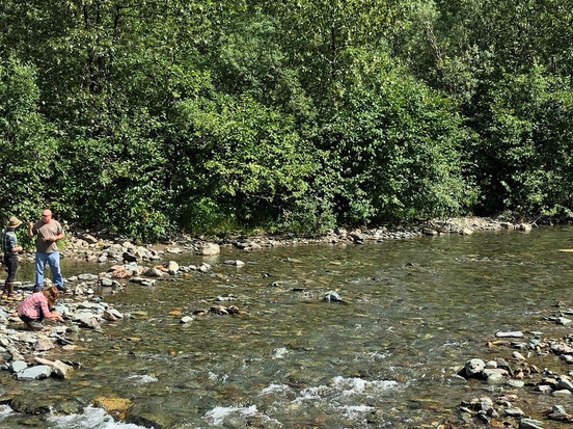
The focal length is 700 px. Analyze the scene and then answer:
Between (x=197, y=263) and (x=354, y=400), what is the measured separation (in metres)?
14.7

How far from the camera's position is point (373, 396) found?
41.3 feet

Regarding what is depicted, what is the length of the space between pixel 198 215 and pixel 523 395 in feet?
68.5

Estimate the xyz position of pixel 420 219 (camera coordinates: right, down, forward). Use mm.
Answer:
(6712, 299, 34661)

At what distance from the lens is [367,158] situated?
3381 centimetres

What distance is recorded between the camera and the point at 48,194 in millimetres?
29236

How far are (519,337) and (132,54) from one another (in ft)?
71.6

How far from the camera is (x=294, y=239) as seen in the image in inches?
1246

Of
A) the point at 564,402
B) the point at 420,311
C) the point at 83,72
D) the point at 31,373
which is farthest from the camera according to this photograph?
the point at 83,72

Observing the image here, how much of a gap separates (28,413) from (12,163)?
17.8 metres

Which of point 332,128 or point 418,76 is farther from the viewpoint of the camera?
point 418,76

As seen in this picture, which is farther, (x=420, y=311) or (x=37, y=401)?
(x=420, y=311)

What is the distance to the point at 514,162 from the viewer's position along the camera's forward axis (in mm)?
36818

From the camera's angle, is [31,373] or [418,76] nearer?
[31,373]

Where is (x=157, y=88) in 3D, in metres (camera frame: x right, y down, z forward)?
(-5.74, -5.52, 31.69)

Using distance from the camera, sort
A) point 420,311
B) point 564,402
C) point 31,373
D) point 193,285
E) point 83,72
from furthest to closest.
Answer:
point 83,72 → point 193,285 → point 420,311 → point 31,373 → point 564,402

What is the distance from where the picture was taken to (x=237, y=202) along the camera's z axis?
32720 millimetres

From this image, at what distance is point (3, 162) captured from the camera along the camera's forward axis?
27.7m

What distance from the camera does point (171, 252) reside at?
92.8 feet

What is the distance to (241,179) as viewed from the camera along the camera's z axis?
31.7 metres

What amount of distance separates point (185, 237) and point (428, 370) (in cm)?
1859

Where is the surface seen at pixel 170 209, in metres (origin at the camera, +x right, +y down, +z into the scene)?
(-5.10, -0.18, 31.00)

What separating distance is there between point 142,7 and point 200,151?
22.2ft
